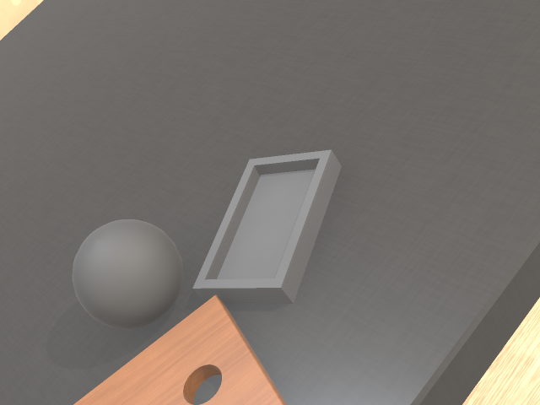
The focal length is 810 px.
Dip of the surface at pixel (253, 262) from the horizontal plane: 0°
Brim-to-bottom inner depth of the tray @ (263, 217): 0.008 m
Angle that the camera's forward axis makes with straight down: 52°
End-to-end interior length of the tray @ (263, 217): 0.078 m
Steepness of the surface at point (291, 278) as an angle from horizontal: 90°
